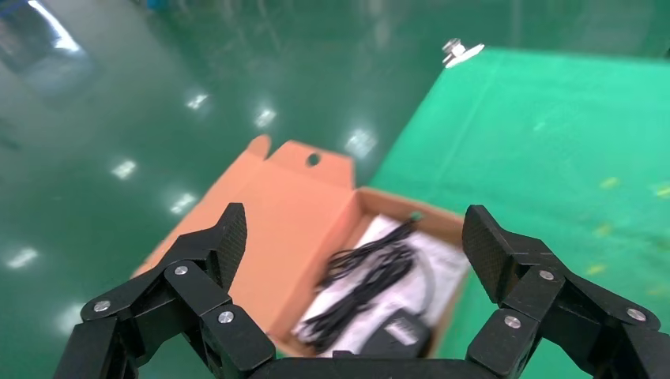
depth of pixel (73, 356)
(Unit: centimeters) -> About 7.6 centimeters from the camera.
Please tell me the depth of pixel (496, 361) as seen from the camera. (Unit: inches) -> About 2.8 inches.
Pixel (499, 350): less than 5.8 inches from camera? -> yes
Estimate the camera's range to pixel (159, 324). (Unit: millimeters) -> Maybe 98 millimeters.
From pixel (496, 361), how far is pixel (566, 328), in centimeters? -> About 4.2 centimeters, straight-line.
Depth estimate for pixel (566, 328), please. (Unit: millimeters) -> Close to 99 millimeters.
